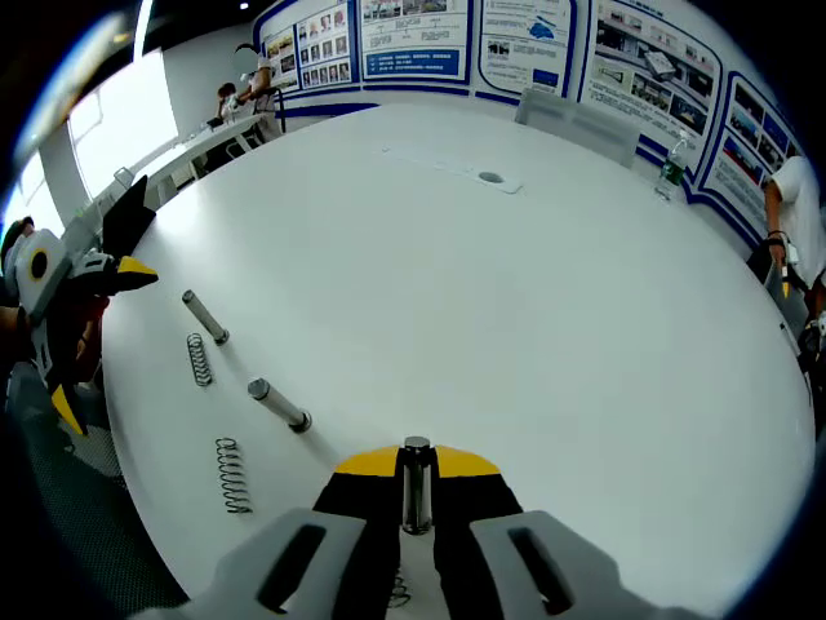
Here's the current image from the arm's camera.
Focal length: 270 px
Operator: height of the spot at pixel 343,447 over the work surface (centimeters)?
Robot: 0.0 centimetres
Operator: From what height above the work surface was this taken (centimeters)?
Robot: 16.8 centimetres
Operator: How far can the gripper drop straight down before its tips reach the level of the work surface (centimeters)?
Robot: 3.0 centimetres
